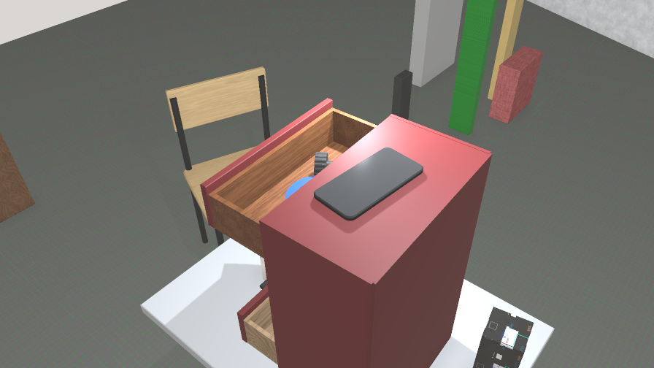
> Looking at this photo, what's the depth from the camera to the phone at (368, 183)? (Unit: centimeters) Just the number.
76.1
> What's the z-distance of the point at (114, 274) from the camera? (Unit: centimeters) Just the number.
252.0
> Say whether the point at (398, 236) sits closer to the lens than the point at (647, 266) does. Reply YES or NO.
YES
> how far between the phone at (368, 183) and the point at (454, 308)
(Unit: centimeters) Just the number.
42.0
